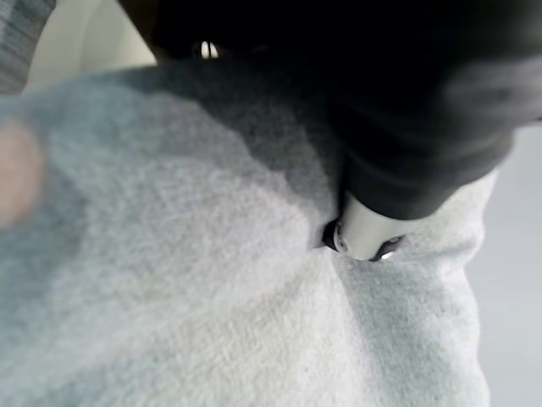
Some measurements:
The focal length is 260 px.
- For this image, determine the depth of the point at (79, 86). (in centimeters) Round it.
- about 7 centimeters
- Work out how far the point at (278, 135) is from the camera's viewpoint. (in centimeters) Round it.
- about 8 centimeters
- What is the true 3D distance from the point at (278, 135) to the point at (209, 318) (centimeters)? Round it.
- about 6 centimeters
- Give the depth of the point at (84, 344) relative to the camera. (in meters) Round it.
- about 0.06 meters
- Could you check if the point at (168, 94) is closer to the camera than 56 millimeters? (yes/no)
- no
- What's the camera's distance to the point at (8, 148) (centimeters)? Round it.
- about 6 centimeters
